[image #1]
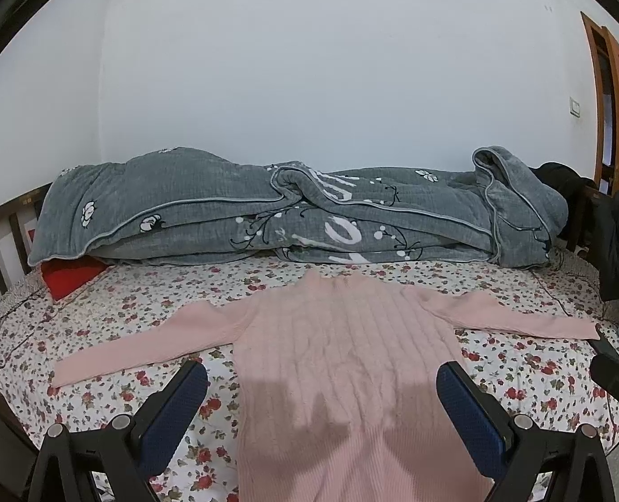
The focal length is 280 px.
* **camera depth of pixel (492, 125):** 34.2 inches
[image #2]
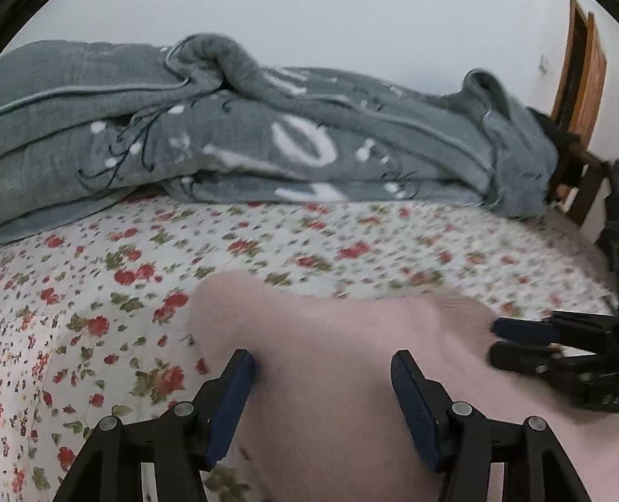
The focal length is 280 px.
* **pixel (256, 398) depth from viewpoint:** 4.5 inches
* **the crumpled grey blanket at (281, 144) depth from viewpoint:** 12.9 inches
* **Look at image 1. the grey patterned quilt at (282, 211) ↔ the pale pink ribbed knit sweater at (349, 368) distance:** 18.3 inches
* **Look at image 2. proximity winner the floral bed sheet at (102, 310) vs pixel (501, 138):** the floral bed sheet at (102, 310)
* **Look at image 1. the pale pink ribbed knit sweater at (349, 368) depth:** 14.1 inches
